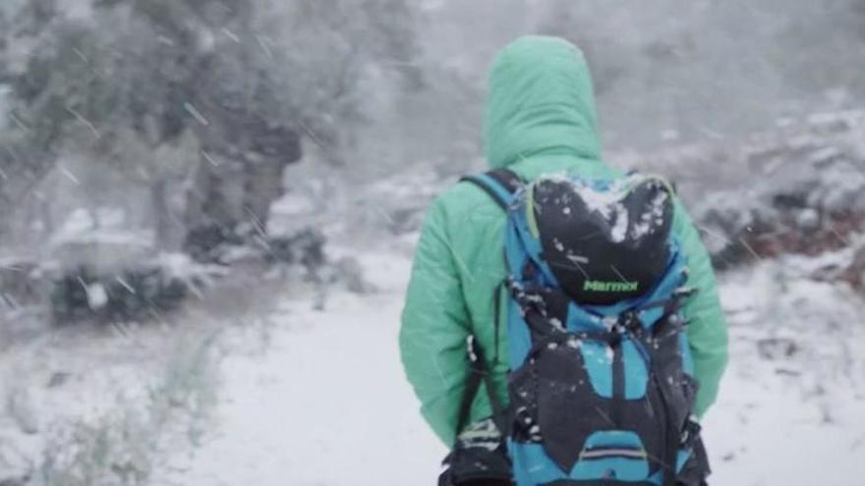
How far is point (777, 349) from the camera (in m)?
7.48
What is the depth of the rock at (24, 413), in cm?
601.2
